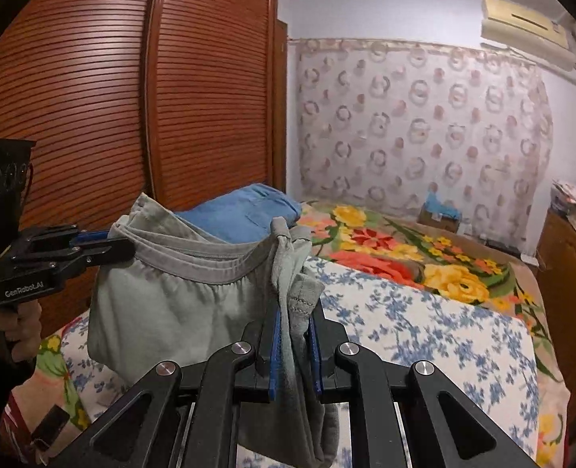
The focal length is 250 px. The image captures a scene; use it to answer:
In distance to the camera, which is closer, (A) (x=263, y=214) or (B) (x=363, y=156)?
(A) (x=263, y=214)

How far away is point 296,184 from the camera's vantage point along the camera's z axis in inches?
96.28

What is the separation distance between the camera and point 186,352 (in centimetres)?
14.5

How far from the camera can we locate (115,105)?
0.609 meters

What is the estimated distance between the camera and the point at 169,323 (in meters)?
0.148

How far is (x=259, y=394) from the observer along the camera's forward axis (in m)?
0.064

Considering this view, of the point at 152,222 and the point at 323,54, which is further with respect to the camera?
the point at 323,54

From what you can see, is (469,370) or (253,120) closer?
(469,370)

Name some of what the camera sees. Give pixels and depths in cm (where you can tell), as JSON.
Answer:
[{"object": "slatted wooden wardrobe", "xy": [100, 104]}, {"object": "pants", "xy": [167, 304], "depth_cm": 15.5}, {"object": "blue floral sheet", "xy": [419, 332], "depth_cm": 30.1}]

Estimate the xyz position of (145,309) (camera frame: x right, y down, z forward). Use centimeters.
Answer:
(-10.3, 5.4, 15.0)

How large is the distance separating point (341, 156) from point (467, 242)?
132.4 centimetres

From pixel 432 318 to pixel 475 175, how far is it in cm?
178.8

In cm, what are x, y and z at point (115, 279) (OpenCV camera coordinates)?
(-13.6, 3.5, 15.6)

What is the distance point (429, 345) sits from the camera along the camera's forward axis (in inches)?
10.93

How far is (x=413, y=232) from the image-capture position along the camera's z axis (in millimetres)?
1222

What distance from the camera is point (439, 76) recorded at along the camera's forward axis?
1.340m

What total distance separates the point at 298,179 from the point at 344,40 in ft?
4.763

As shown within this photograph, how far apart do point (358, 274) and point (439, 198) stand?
5.697 feet
